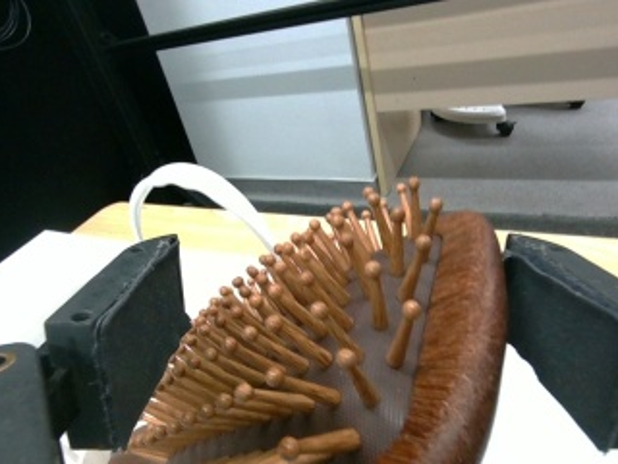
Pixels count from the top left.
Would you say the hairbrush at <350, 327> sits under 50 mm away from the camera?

no

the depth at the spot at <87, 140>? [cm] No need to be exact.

138

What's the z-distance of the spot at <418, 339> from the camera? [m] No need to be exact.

0.06

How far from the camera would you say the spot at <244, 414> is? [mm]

72

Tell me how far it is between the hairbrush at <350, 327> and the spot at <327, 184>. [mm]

1520

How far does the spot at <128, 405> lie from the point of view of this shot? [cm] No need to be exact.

7

